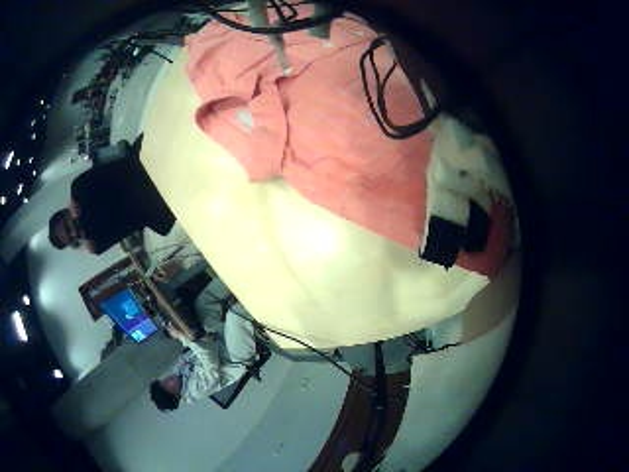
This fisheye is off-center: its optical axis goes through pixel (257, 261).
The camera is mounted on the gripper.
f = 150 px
**Question:** Depth reading at the spot at pixel (262, 278)? In m, please. Roughly is fine.
**Answer:** 0.29

**Question:** Depth reading at the spot at pixel (295, 278)? In m, please. Roughly is fine.
**Answer:** 0.25

**Question:** Depth reading at the spot at pixel (234, 292)? In m, please. Roughly is fine.
**Answer:** 0.38

**Question:** Depth reading at the spot at pixel (225, 339)? In m, please. Roughly is fine.
**Answer:** 0.97

**Question:** Depth reading at the spot at pixel (181, 248)? In m, please. Roughly is fine.
**Answer:** 1.50

**Question:** Depth reading at the spot at pixel (341, 374)? In m, please. Roughly is fine.
**Answer:** 1.18

